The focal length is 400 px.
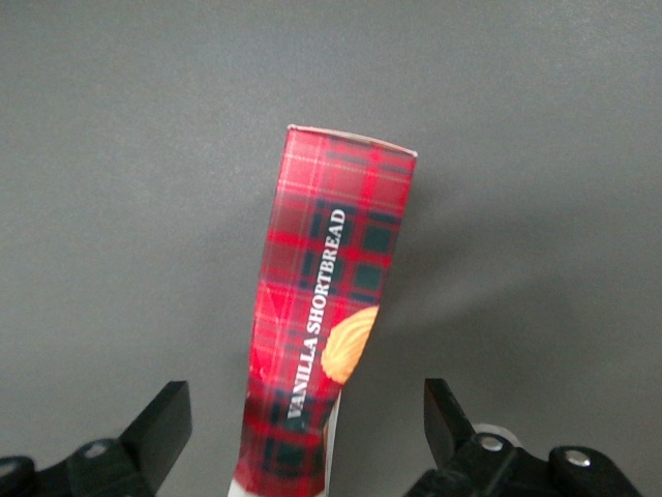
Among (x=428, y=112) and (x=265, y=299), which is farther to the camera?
(x=428, y=112)

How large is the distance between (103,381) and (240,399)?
3.31 inches

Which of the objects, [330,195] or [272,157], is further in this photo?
[272,157]

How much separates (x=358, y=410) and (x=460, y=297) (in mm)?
91

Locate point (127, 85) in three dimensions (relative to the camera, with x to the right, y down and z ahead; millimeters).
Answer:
(-113, -92, 218)

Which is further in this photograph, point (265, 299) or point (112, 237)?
point (112, 237)

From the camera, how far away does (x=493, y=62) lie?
8.35 inches

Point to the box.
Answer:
(331, 312)

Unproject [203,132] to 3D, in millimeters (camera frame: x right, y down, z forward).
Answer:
(-72, -67, 220)

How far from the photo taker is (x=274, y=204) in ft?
0.405

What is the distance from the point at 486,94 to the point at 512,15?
0.136 ft

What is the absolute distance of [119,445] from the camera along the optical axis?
0.349 feet

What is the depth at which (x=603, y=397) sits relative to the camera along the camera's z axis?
0.238 m

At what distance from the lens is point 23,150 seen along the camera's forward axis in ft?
0.736

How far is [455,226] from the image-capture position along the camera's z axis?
0.225m

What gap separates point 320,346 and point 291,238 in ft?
0.114

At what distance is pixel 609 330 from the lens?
232 millimetres

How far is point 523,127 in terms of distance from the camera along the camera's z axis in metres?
0.216
